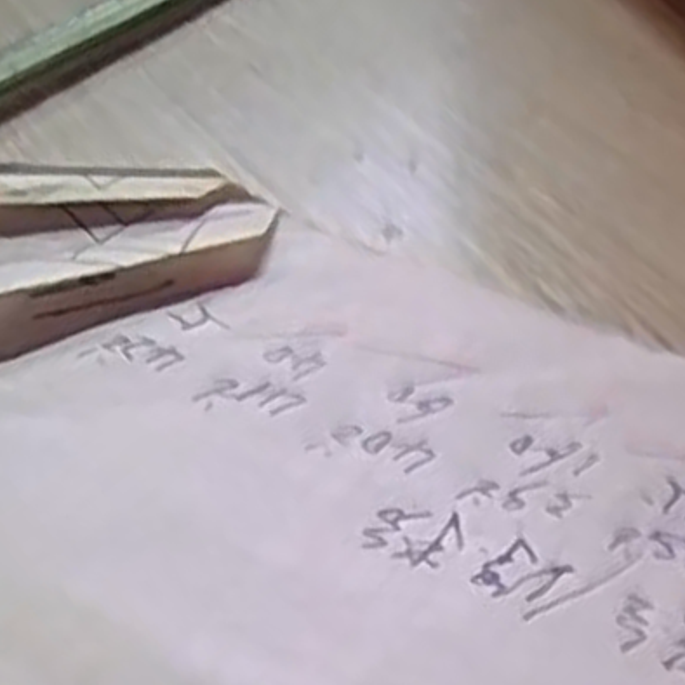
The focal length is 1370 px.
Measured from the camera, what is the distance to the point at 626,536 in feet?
0.604

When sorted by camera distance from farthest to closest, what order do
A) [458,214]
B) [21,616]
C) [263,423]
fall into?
[458,214] > [263,423] > [21,616]

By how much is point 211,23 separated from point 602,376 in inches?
5.16

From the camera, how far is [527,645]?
16.9 cm

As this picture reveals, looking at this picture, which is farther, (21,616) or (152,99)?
(152,99)

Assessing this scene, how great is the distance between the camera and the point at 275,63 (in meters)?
0.284

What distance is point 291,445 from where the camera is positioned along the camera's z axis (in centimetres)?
19.3

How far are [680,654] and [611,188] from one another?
108mm

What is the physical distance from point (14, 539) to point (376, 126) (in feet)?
0.401

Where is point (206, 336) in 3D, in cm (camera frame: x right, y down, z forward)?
(-2.1, -0.1, 21.0)

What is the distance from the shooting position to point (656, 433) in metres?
0.199

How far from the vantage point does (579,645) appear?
0.169 metres

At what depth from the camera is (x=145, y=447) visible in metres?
0.189

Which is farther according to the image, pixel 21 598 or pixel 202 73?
pixel 202 73

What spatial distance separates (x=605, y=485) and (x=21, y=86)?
14.0 cm

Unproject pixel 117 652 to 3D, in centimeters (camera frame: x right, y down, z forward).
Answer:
(-2.7, 3.7, 16.1)

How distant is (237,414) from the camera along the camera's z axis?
197mm

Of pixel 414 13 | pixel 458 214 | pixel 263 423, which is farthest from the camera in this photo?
pixel 414 13

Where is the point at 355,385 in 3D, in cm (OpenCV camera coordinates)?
(0.2, 0.6, 20.4)

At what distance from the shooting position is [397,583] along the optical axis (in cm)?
17.5

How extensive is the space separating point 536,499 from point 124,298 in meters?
0.071

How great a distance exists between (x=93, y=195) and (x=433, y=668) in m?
0.103
